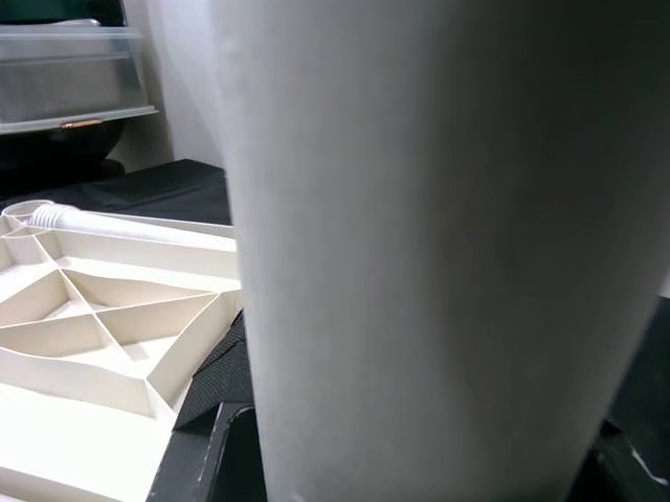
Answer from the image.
1. I want to know how far pixel <178, 322> is from the camera. In inches, please.
13.1
2. depth of pixel <88, 135>
In inches, please.
30.4
3. what is distance between pixel <43, 235> and pixel <641, 85>
In inches, please.
21.0
4. How far off is pixel <45, 266> from whoever took this picture in inches?
16.6
5. Estimate depth: pixel <616, 152>. In inches, please.
1.6
6. Work out how far pixel <45, 266> is from pixel <88, 135>. In inches, please.
17.6
7. how far away is pixel <43, 235> from the camera in this shot
In inches, please.
17.8
